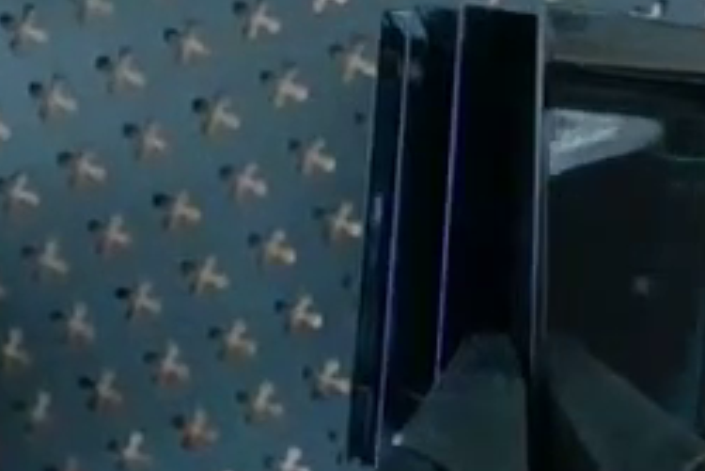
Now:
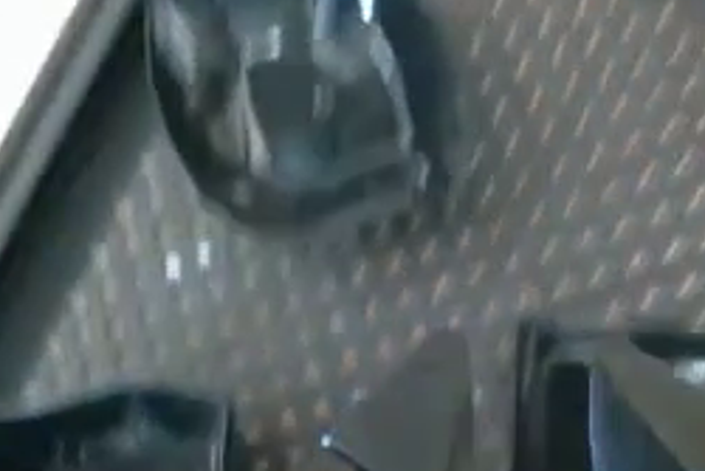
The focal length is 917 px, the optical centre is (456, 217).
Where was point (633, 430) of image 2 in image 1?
on the gripper
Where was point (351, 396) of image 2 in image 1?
[11, 191]
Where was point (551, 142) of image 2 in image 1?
out of view
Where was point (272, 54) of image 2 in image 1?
out of view
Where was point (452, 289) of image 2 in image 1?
out of view
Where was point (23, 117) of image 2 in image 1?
out of view
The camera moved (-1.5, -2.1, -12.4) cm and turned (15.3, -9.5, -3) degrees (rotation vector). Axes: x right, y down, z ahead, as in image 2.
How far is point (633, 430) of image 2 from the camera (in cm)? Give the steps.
Match in image 1: it moves with the camera, so can't triangulate
Depth ≈ 8.5 cm
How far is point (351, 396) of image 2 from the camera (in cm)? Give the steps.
Match in image 1: (11, 191)
Lens distortion: small
Corrected for the turn = (11, 191) rotated by (-15.3, 9.5, 3) degrees = (174, 415)
Parallax in x = 174 - 351 = -177 px
Pixels from centre = 174 - 456 = -282 px
Depth = (focal length * move right - pixels from centre * move ahead) / parallax = (917 * (-1.5) - (-282) * (-12.4)) / (-177) = (-1375.5 - 3496.8) / (-177) = -4872.3 / (-177) = 27.5 cm
